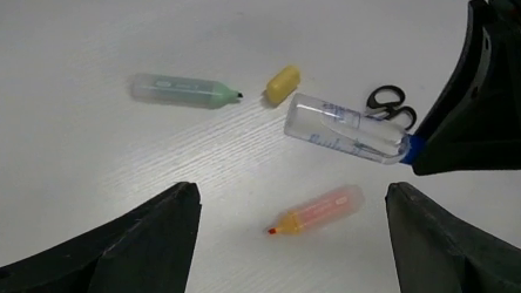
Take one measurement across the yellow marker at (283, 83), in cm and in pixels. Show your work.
Real size ≈ 4.6 cm
Edge pixels: (268, 99), (298, 69)
Apparent size = √((298 - 268)² + (99 - 69)²) = 42 px
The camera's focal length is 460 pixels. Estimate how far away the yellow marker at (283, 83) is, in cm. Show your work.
Distance = focal length · real size / apparent size = 460 · 4.6 / 42 = 50.4 cm
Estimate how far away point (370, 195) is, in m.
0.472
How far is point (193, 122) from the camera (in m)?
0.438
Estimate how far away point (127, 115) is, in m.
0.420
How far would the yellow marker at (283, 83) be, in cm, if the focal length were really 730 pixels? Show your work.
Distance = focal length · real size / apparent size = 730 · 4.6 / 42 = 80.0 cm
